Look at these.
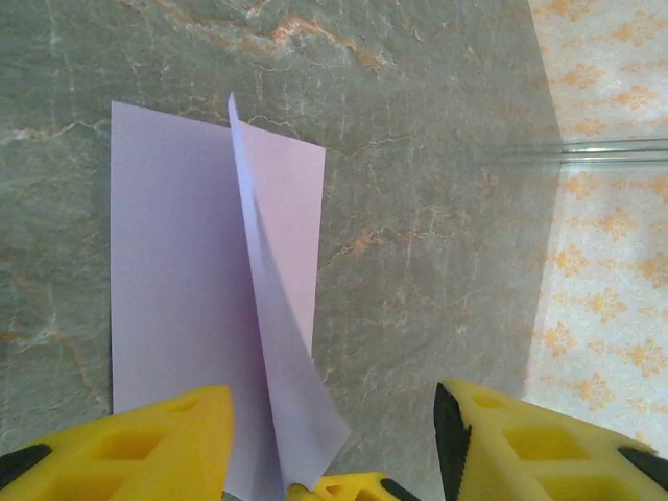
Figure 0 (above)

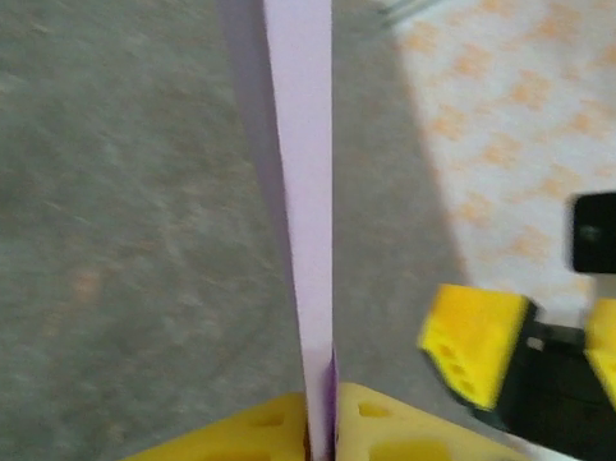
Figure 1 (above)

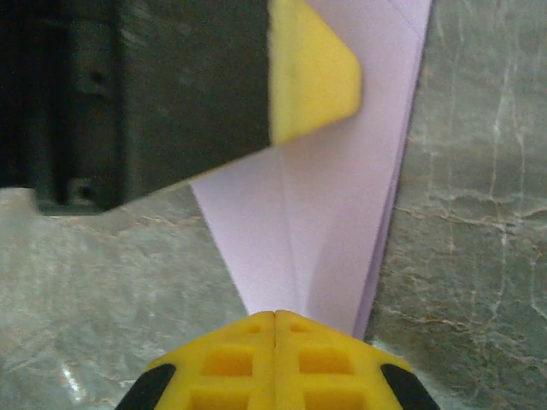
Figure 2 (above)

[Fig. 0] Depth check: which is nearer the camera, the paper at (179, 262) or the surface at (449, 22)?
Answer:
Of the paper at (179, 262) and the surface at (449, 22), the shallower in depth is the paper at (179, 262).
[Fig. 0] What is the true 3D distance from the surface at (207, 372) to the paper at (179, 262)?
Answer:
The paper at (179, 262) lies at a distance from the surface at (207, 372) of about 4.5 centimeters.
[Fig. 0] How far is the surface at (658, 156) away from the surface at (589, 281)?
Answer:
The distance from the surface at (658, 156) to the surface at (589, 281) is 23.2 centimeters.
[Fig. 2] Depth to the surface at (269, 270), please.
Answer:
The range from the camera to the surface at (269, 270) is 12.3 centimeters.
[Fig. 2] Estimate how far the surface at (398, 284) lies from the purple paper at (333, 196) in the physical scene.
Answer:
The vector from the purple paper at (333, 196) to the surface at (398, 284) has a length of 3.3 centimeters.
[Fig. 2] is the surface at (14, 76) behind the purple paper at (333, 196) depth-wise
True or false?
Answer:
False
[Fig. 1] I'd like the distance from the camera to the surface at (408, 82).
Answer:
The distance between the lens and the surface at (408, 82) is 77.1 centimeters.
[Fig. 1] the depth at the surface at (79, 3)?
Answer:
From the lens, the surface at (79, 3) is about 29.7 centimeters away.
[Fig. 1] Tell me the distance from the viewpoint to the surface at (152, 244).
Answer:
The picture puts the surface at (152, 244) at a depth of 29.3 centimeters.
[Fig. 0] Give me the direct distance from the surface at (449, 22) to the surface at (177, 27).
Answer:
The real-world distance between the surface at (449, 22) and the surface at (177, 27) is approximately 23.2 centimeters.
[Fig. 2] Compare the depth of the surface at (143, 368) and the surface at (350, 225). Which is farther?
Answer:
Seen from the camera, of the surface at (143, 368) and the surface at (350, 225) the further one is the surface at (143, 368).
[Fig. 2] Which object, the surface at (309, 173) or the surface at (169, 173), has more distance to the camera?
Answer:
Between the surface at (309, 173) and the surface at (169, 173), the greater distance from the camera belongs to the surface at (309, 173).
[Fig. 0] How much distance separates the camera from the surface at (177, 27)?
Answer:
Along the camera's viewing axis, the surface at (177, 27) is 13.3 centimeters out.
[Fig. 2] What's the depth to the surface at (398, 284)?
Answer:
From the lens, the surface at (398, 284) is about 9.9 centimeters away.
